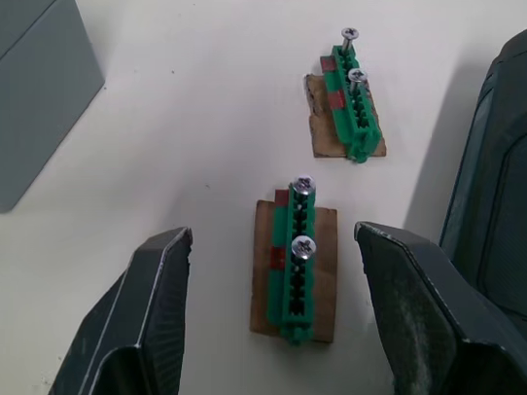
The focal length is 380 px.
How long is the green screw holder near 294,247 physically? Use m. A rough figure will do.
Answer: 0.05 m
